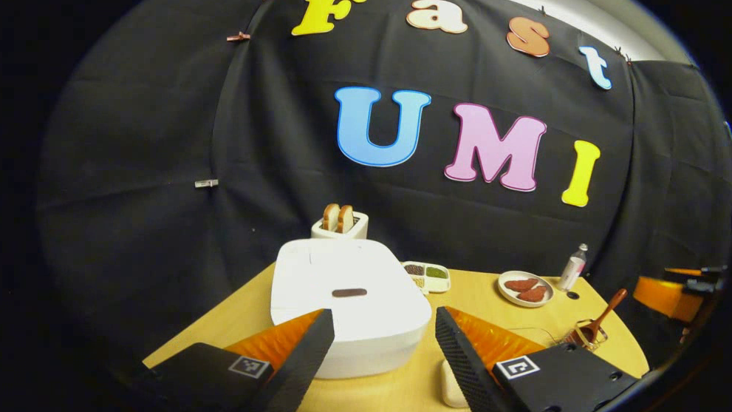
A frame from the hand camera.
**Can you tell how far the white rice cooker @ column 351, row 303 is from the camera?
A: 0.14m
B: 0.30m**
B

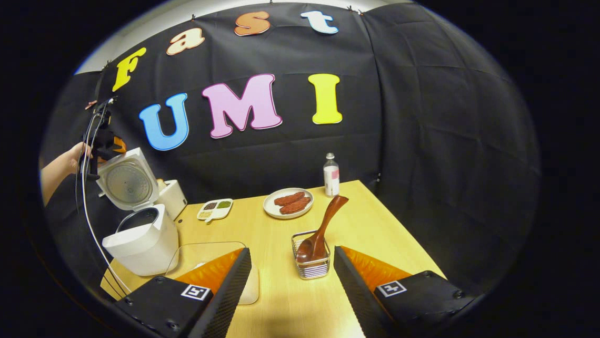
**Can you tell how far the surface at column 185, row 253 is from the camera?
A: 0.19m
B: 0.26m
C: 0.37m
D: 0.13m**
C

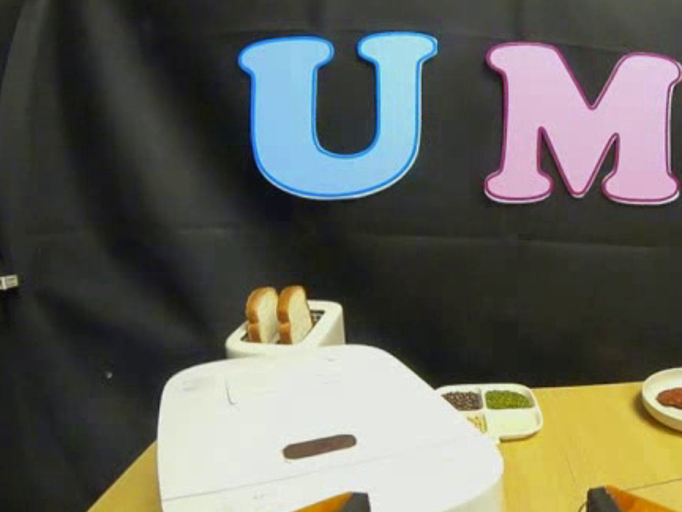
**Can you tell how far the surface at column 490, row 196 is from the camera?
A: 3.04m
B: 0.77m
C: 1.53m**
B

